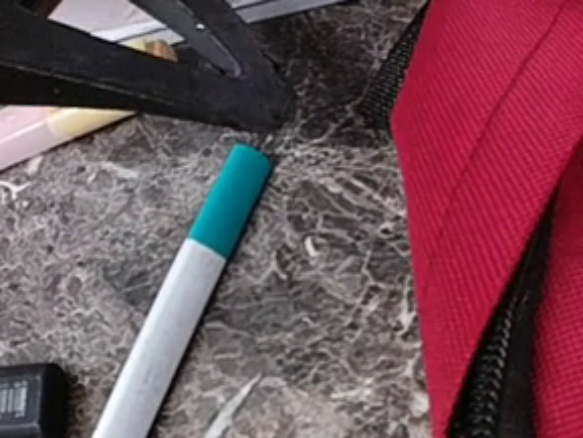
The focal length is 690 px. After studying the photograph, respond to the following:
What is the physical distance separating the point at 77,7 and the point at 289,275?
129mm

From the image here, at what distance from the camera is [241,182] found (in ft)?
0.60

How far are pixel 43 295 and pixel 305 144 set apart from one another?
0.302 ft

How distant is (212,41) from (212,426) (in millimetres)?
91

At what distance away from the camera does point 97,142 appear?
225 millimetres

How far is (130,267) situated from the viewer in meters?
0.20

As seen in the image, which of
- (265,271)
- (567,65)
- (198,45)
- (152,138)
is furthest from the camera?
(152,138)

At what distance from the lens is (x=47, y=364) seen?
0.593 ft

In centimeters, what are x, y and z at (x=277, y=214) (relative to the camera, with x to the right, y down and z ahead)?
(-0.4, -0.1, 18.4)

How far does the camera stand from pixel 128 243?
20.0cm

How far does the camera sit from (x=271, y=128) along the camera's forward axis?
0.15 meters

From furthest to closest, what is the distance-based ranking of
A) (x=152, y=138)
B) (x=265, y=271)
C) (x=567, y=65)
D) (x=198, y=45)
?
(x=152, y=138)
(x=265, y=271)
(x=198, y=45)
(x=567, y=65)

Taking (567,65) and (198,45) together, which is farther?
(198,45)

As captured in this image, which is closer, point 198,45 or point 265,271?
point 198,45

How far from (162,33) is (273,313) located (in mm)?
117

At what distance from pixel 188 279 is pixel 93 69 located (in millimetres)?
62

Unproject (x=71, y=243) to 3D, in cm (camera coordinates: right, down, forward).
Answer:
(-6.8, 0.7, 20.8)

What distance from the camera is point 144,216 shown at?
20.2 centimetres

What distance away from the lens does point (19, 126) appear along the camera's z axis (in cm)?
22.6

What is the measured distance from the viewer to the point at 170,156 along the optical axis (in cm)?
20.9

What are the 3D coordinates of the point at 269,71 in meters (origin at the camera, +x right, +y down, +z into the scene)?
(-0.005, -0.034, 0.156)

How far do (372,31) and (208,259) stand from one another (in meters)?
0.09
